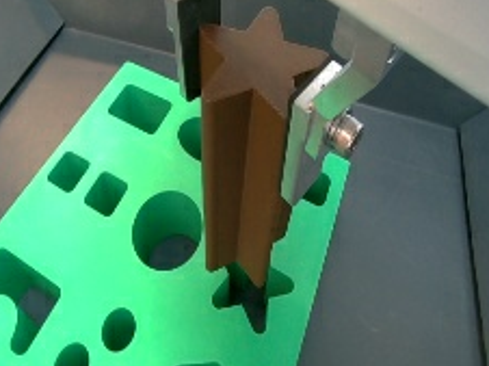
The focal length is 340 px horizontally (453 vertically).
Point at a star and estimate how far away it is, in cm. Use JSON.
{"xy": [249, 79], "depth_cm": 13.1}
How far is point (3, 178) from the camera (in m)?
0.336
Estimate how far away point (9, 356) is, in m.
0.211
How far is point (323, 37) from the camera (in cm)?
36.4
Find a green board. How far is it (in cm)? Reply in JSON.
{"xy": [72, 308], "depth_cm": 22.4}
